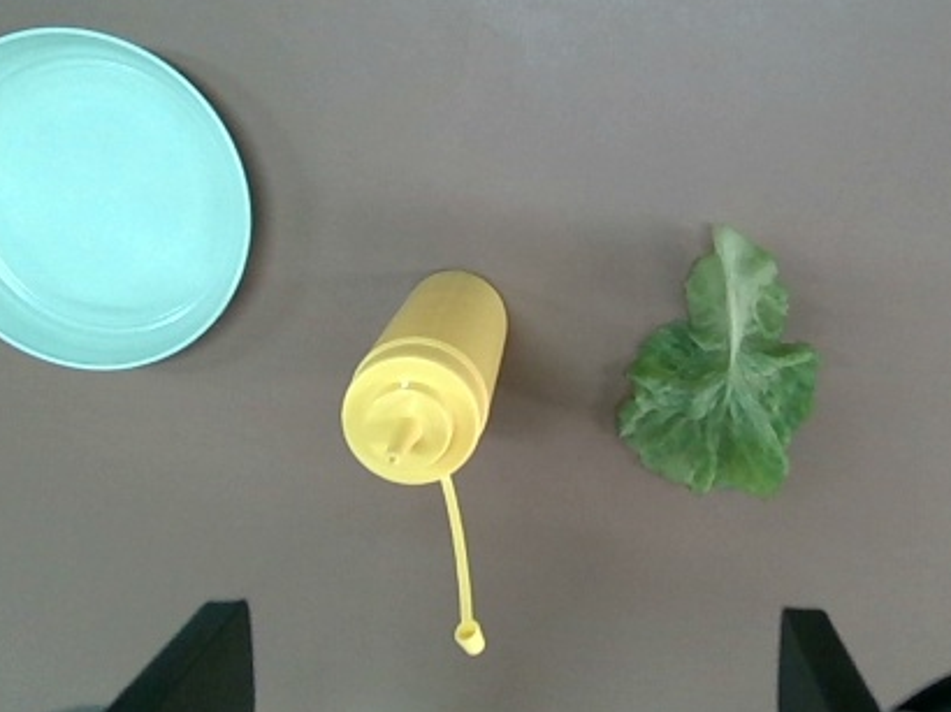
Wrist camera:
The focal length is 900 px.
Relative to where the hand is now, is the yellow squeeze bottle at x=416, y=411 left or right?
left
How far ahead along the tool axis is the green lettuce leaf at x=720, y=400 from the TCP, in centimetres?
about 38 cm
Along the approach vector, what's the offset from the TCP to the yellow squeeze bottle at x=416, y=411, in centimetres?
about 22 cm
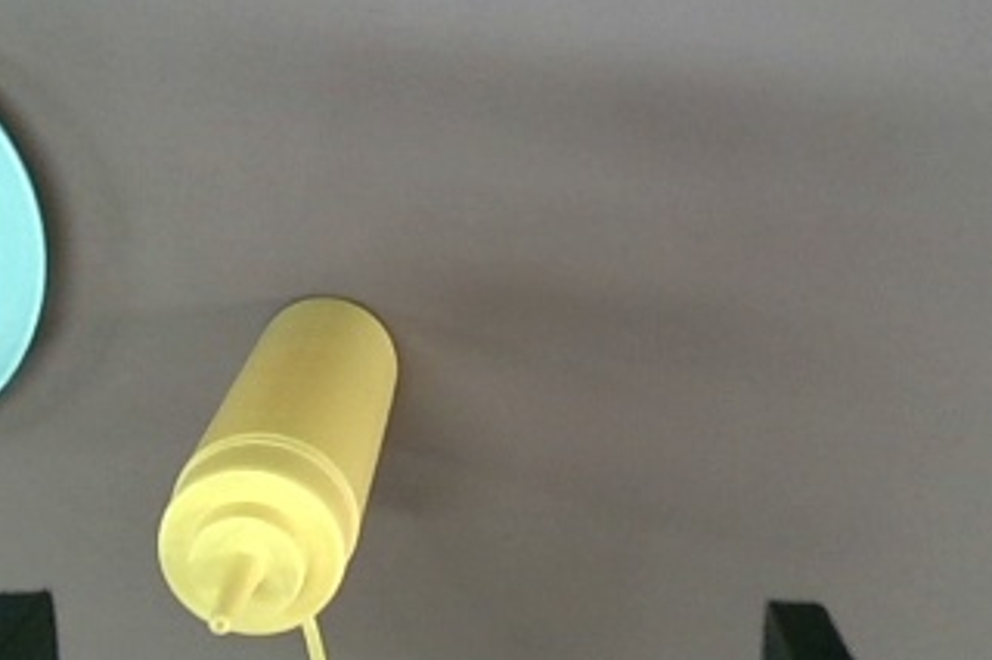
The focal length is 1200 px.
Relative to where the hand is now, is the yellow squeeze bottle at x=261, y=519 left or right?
left
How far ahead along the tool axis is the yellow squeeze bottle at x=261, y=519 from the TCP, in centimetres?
about 21 cm
